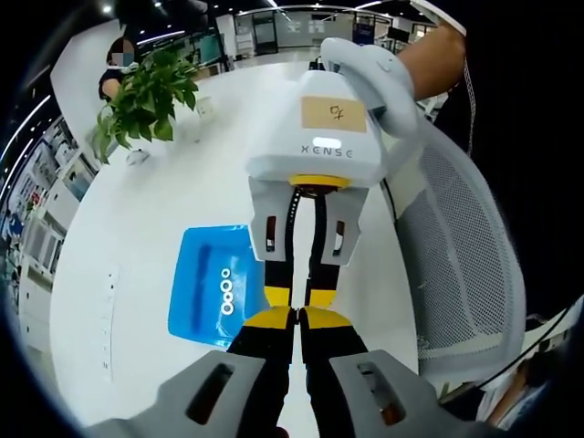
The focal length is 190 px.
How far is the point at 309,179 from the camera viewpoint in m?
0.079

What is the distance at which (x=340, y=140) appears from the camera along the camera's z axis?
0.067 metres

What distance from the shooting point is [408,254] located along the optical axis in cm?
34.0

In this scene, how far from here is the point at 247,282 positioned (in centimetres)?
27.4

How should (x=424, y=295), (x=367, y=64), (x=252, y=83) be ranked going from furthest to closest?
(x=252, y=83), (x=424, y=295), (x=367, y=64)

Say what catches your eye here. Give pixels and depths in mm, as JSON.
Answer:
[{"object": "washers", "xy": [225, 290], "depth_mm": 265}, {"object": "blue container", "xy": [196, 275], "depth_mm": 277}]

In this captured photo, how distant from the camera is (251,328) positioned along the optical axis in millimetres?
79

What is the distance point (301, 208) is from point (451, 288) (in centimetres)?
29.5

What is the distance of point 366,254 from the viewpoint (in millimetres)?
291

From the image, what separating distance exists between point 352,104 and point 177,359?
1.204 feet

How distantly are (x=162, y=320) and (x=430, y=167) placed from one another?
54.7 cm

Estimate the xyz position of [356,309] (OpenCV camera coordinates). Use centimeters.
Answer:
(8.6, 12.8, 24.4)

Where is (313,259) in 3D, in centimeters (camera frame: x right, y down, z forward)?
(1.3, 3.1, 14.7)

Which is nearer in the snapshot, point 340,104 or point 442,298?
point 340,104

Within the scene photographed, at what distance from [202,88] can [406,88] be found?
139.0 cm

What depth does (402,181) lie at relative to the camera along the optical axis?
0.356 metres

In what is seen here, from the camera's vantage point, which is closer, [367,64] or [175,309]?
[367,64]

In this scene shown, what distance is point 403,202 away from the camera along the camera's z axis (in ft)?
1.220
